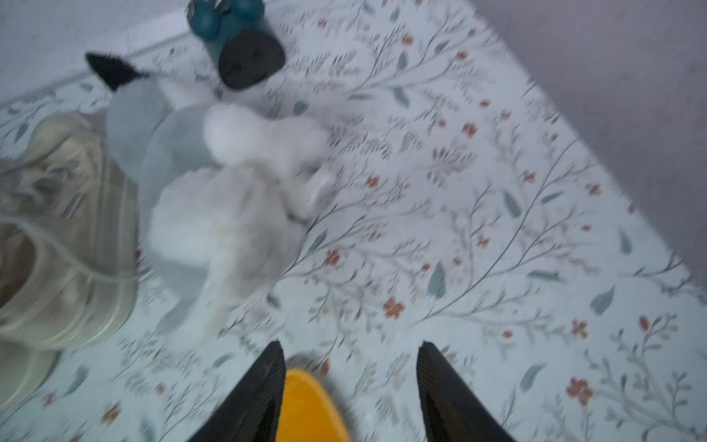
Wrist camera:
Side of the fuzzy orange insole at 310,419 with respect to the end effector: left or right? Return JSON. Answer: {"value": "left"}
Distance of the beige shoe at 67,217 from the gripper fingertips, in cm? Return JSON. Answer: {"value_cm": 31.7}
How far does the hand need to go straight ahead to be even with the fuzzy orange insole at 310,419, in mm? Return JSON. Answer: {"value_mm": 52}
